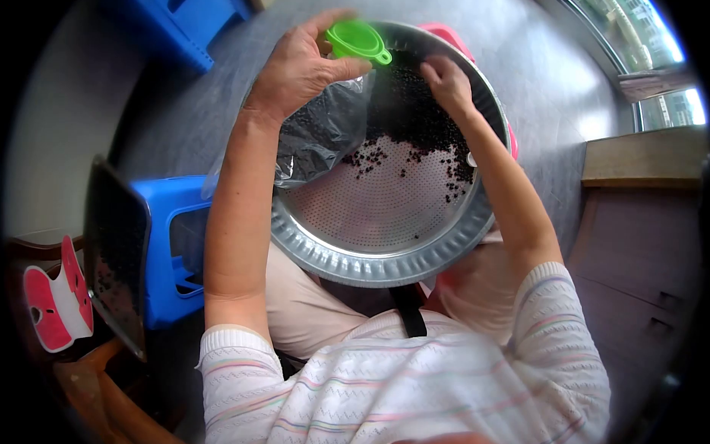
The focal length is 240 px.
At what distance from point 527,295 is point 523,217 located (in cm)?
9.5

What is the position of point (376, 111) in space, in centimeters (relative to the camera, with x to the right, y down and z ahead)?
(3.8, -19.9, 39.0)

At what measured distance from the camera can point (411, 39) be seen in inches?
13.73

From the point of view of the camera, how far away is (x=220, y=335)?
169mm

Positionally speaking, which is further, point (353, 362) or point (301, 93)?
point (353, 362)

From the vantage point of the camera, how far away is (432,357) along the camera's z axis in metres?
0.209

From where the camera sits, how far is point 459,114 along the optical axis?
28.1 centimetres

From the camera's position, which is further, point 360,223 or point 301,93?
point 360,223

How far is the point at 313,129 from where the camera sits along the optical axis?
309mm

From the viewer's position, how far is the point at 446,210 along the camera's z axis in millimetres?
425

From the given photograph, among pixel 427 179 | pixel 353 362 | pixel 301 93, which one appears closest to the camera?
pixel 301 93

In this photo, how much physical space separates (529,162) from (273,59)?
100.1 centimetres

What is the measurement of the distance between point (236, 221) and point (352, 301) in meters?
0.679

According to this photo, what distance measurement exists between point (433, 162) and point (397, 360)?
1.134 feet

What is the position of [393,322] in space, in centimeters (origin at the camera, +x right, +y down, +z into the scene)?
(6.4, 17.0, 36.9)

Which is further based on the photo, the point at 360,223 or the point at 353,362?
the point at 360,223

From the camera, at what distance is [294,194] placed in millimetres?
422

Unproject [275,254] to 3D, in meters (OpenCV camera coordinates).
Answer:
(-0.118, 0.048, 0.334)

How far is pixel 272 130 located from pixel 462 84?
275 millimetres

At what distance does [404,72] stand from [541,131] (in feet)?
2.506

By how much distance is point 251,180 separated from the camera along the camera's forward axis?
0.618 ft

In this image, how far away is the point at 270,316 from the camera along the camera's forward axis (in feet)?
0.984

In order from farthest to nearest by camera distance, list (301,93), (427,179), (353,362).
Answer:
1. (427,179)
2. (353,362)
3. (301,93)
